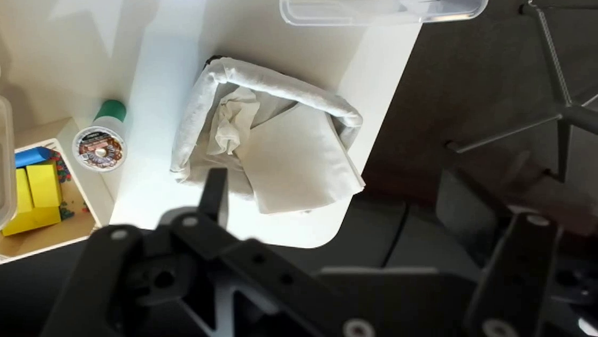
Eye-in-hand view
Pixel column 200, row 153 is 5.0 cm above the work surface.
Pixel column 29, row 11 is 0.0 cm above the work surface.
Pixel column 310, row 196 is 10.1 cm above the work surface.
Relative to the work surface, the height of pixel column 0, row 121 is 5.5 cm.
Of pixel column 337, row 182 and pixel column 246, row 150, pixel column 337, row 182 is higher.
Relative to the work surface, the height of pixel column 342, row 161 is 10.0 cm.
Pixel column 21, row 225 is 3.2 cm above the work surface.
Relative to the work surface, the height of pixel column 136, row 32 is 0.0 cm.
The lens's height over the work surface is 47.3 cm.
